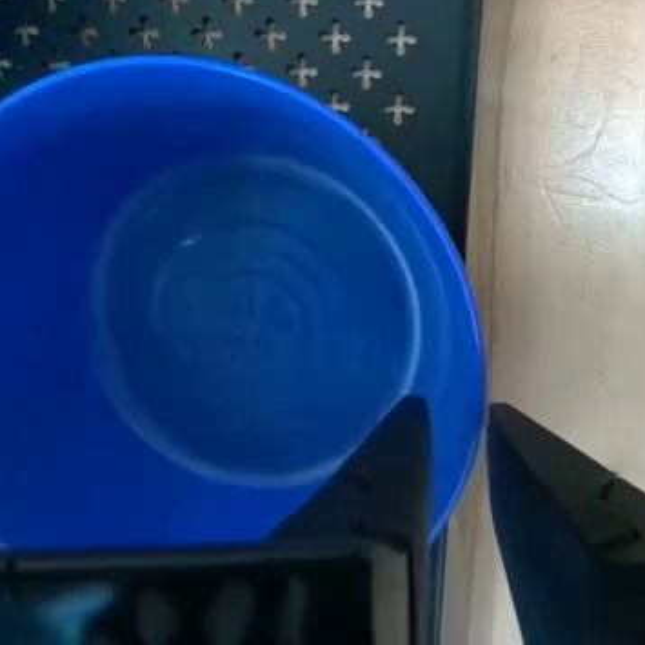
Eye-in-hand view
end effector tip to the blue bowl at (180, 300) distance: 90 millimeters
